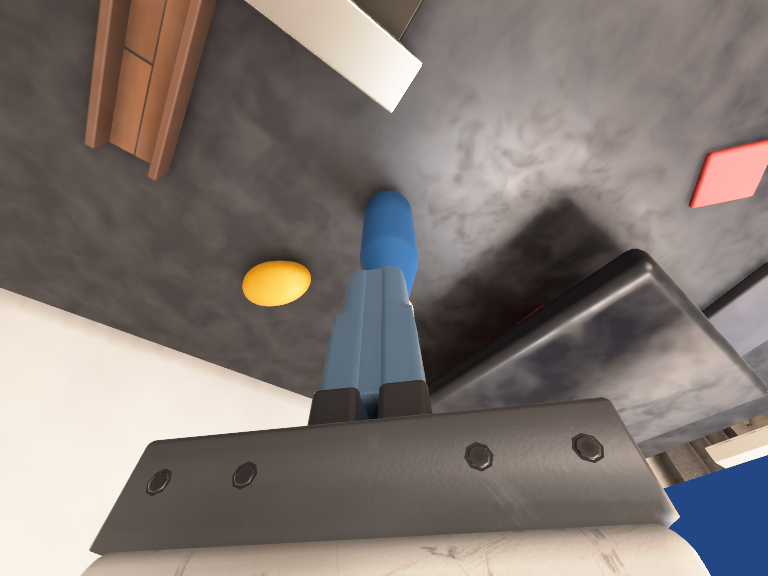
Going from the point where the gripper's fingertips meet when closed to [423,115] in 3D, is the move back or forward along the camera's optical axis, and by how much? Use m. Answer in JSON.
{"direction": "forward", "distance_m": 0.174}

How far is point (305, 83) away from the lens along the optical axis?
11.38 inches

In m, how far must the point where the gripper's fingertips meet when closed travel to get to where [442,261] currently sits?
0.29

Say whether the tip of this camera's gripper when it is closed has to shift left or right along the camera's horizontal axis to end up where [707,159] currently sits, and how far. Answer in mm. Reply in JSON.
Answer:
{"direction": "right", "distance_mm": 318}

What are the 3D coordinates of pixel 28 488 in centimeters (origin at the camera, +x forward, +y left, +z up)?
(37.1, 40.0, -22.5)

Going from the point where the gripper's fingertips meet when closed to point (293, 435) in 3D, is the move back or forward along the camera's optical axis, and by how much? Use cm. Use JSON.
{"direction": "back", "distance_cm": 6.5}

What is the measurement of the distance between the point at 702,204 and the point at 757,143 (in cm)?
6.4

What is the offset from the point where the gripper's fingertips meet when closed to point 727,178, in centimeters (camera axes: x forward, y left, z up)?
(20.3, -34.8, 11.8)

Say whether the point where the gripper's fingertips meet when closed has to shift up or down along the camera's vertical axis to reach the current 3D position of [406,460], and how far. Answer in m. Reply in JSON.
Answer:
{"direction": "down", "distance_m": 0.023}

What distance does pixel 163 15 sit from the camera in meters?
0.26

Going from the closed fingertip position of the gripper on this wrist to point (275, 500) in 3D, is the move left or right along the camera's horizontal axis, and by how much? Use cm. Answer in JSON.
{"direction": "left", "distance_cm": 1.9}

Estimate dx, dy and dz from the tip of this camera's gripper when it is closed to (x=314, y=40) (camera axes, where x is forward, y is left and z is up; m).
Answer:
(0.096, 0.048, 0.178)

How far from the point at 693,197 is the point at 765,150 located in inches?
2.44

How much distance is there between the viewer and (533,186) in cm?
34.7

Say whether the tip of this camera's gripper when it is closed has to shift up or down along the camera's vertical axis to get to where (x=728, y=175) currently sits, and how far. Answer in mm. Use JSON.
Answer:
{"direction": "up", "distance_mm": 121}

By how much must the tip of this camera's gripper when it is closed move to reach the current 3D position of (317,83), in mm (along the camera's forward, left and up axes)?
(158, 58, 187)

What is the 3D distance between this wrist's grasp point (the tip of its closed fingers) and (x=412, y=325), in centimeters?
3.9

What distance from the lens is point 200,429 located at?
50.8cm

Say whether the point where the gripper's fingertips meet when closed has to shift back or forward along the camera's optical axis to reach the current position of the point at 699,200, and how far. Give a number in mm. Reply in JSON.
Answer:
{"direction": "forward", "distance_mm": 217}

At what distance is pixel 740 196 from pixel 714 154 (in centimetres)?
6.8
